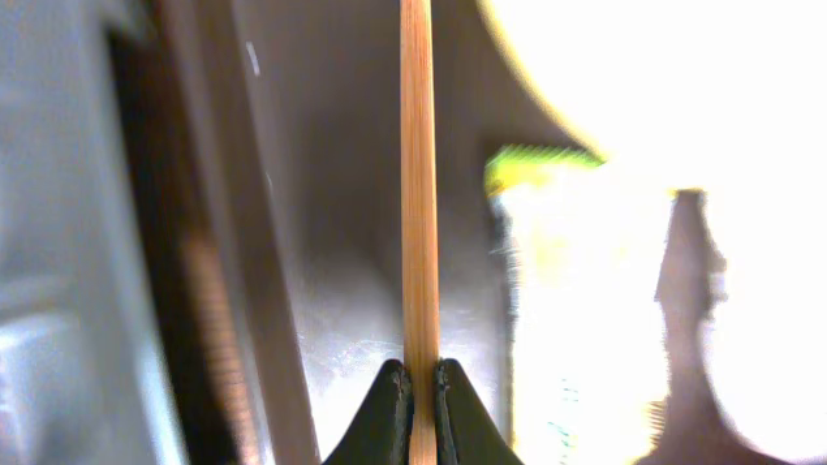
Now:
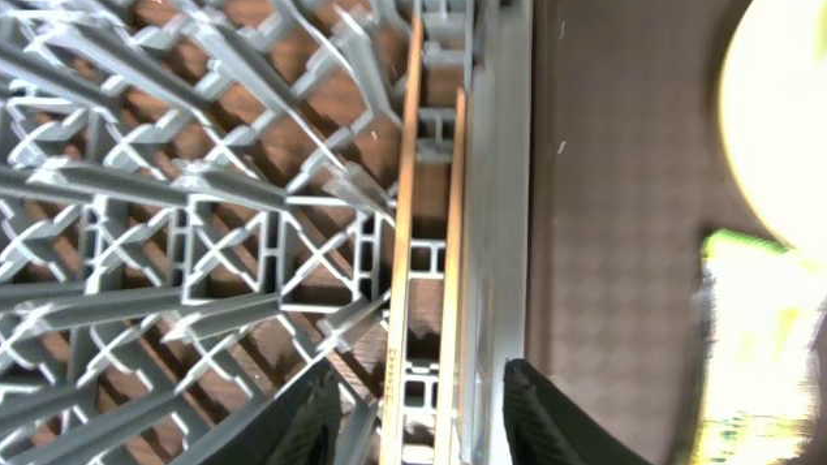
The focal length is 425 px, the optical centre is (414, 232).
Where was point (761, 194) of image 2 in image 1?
[554, 85]
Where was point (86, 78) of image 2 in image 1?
out of view
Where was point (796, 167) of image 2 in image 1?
[596, 37]
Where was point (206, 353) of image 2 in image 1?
out of view
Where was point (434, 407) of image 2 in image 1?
out of view
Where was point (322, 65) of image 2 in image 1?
out of view
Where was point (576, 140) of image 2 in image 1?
[277, 48]
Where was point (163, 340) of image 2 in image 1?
out of view
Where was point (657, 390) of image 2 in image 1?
hidden
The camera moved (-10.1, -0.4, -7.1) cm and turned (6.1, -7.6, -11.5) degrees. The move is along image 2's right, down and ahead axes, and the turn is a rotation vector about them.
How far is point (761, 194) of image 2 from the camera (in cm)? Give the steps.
Match in image 1: (554, 85)
Lens distortion: small
With the camera's turn undone = (554, 85) rotated by (-6.1, 7.6, 11.5) degrees = (638, 164)
Disparity in x = 638 - 761 = -123 px
Pixels from centre = 638 - 414 = 224 px
Depth = (focal length * move right - pixels from centre * move ahead) / disparity = (425 * (-10.1) - 224 * (-7.1)) / (-123) = (-4292.5 - (-1590.4)) / (-123) = -2702.1 / (-123) = 22.0 cm
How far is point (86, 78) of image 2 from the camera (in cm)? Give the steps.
Match in image 1: out of view, so can't triangulate
Depth by eye ≈ 22.8 cm
